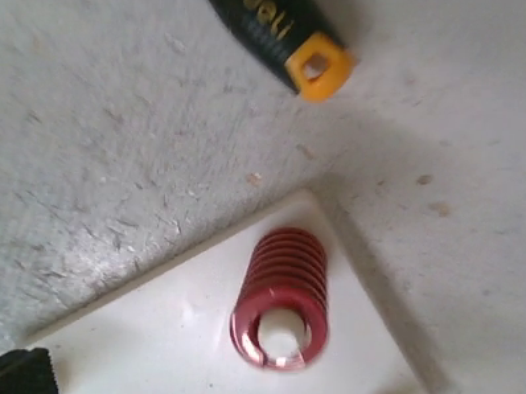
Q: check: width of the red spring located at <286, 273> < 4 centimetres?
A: Yes.
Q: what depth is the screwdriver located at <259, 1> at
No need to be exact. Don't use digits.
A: Sixteen centimetres.
